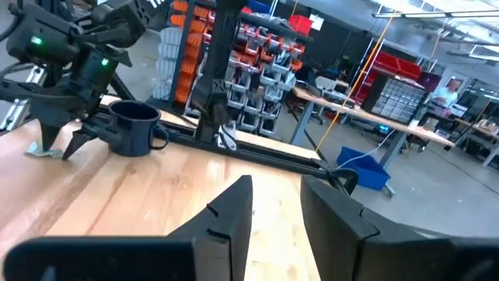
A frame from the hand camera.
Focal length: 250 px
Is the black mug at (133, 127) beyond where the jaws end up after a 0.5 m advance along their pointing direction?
no

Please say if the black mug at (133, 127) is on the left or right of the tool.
My answer: left.

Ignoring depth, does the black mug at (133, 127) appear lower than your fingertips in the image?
No.

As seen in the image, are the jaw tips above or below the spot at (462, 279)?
The jaw tips appear above the spot at (462, 279) in the image.

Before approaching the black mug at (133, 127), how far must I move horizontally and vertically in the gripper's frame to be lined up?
It's 0.236 m left and 0.089 m down.

